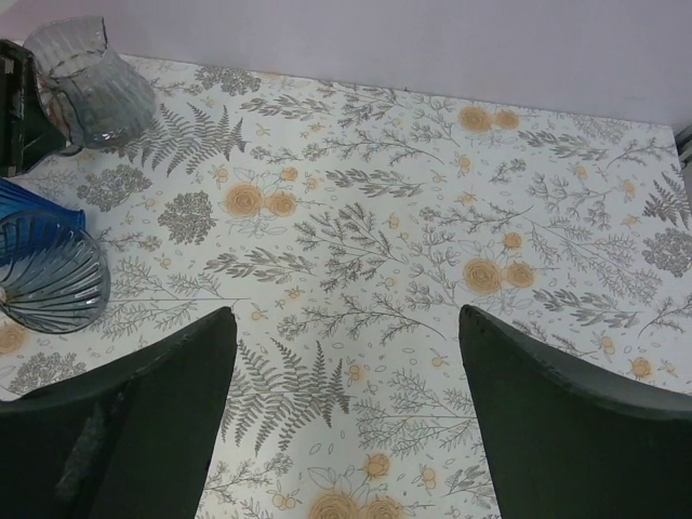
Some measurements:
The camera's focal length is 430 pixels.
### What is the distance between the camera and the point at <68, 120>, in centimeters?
41.5

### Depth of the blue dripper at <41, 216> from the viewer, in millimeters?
368

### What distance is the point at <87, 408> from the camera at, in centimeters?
6.7

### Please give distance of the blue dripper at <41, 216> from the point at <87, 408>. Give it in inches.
15.1

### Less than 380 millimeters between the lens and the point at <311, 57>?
no

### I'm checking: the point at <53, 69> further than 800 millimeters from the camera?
no

